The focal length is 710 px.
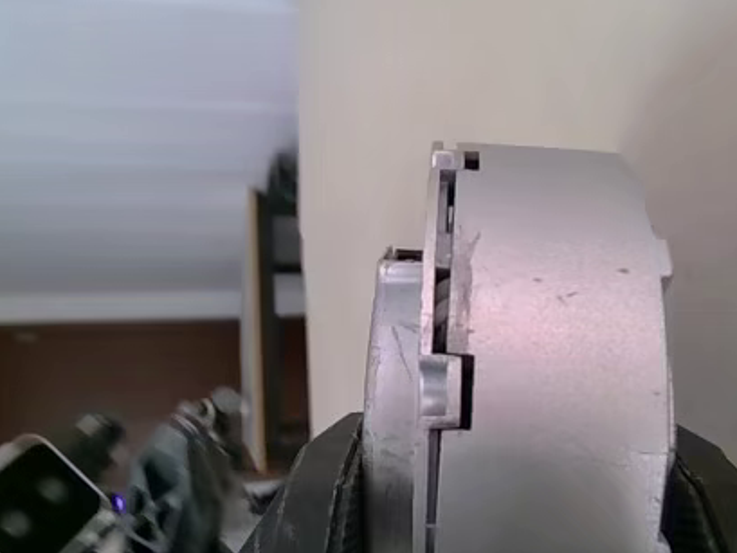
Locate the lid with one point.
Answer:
[399, 436]

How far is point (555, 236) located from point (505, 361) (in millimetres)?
16

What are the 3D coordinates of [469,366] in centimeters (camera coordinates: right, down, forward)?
(1.0, 0.9, 7.2)

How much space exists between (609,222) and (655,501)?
3.1cm

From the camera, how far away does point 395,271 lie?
0.092 meters

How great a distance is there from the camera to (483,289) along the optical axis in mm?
75

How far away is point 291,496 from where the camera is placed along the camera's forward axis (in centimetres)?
7.5

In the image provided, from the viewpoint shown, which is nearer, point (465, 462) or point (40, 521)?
point (465, 462)

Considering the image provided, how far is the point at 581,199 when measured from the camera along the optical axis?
3.29 inches

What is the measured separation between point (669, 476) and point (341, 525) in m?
0.034

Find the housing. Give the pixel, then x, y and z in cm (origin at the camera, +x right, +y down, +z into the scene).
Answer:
[557,436], at (1.9, 1.6, 7.1)

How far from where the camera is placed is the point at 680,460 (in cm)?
7.7

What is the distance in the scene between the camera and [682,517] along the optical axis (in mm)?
72

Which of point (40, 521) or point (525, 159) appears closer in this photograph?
point (525, 159)

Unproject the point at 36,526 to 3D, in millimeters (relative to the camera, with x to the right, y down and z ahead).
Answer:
(-111, 84, 238)

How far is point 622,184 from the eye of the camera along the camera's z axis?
86 millimetres

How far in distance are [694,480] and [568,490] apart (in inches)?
0.57

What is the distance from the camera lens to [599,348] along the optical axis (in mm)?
72

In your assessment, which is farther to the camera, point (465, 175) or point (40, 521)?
point (40, 521)
